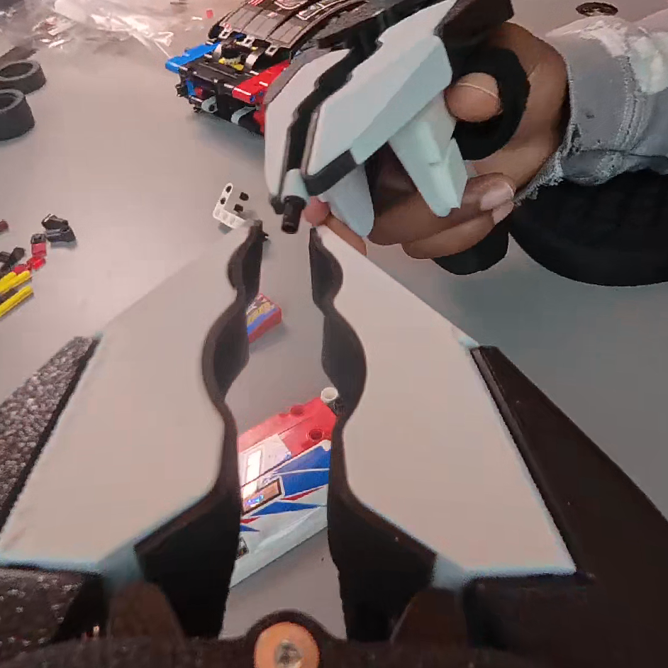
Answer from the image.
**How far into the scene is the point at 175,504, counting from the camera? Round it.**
7 cm.

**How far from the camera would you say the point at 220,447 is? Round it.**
8 cm.

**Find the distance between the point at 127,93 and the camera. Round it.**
46 cm.

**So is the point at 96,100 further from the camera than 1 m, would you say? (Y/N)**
N.

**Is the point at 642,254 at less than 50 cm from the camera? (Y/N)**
Y.

